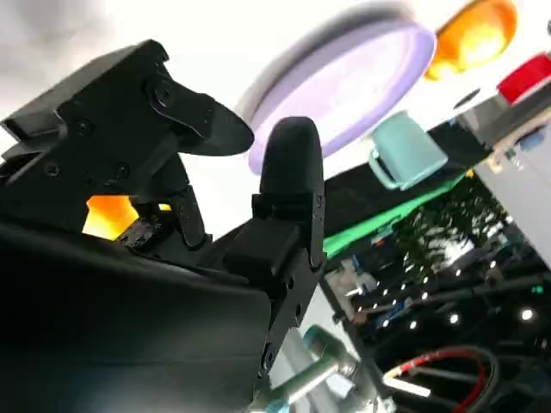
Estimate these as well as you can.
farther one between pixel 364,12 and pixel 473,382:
pixel 473,382
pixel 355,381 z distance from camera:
1458 mm
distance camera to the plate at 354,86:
325 mm
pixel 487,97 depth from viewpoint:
727 mm
